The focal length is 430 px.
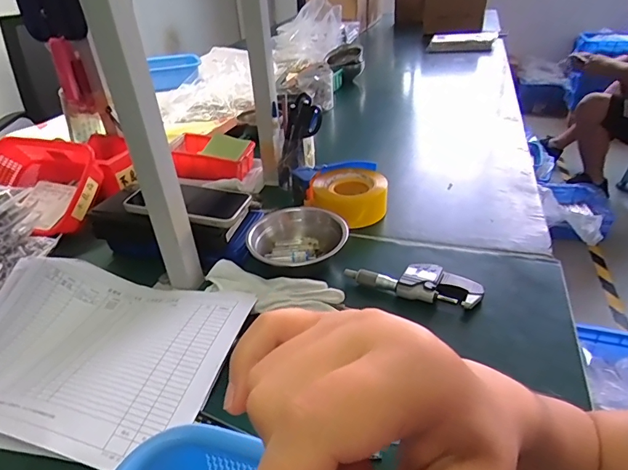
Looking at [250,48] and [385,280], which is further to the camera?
[250,48]

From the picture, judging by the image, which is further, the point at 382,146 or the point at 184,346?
the point at 382,146

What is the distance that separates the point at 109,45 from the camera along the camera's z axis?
0.379 meters

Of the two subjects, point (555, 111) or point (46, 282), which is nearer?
point (46, 282)

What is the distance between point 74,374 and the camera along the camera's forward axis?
17.23 inches

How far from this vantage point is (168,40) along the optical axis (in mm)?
2254

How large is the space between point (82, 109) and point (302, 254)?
510mm

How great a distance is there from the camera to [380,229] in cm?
62.6

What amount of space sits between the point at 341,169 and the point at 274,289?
0.265 meters

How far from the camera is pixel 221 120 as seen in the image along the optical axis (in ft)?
3.502

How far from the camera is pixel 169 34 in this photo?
7.292ft

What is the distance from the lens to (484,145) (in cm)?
107.5

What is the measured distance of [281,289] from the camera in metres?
0.495

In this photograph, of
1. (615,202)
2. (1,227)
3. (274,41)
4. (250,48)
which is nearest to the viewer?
(1,227)

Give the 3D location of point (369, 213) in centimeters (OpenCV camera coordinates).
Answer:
(8.2, -3.2, 63.9)

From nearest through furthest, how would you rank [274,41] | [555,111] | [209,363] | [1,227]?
[209,363]
[1,227]
[274,41]
[555,111]

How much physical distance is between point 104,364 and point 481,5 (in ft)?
3.913

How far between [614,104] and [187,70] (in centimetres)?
149.0

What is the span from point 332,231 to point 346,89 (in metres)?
0.801

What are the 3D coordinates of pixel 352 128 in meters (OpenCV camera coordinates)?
(0.116, -0.322, 1.302)

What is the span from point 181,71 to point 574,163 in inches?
73.85

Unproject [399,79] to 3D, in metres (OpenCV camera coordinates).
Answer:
(0.395, -0.716, 1.987)
